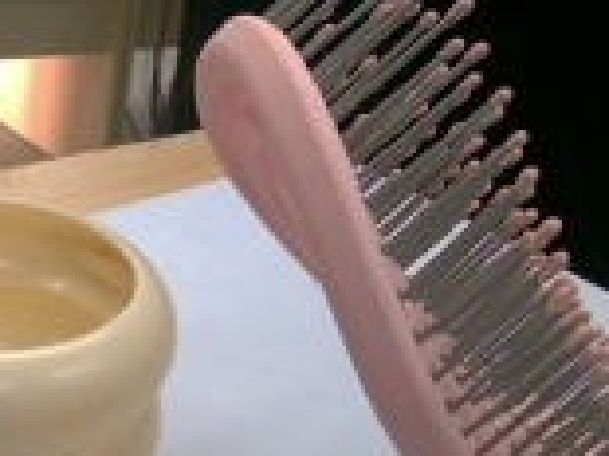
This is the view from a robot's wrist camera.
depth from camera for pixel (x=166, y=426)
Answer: 13.3 in
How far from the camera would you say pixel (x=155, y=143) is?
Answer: 24.7 in
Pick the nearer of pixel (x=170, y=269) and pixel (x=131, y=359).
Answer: pixel (x=131, y=359)
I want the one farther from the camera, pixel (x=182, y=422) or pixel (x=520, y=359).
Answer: pixel (x=182, y=422)
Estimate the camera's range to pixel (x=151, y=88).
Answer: 78.1 in
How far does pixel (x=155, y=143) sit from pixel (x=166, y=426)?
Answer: 12.9 in
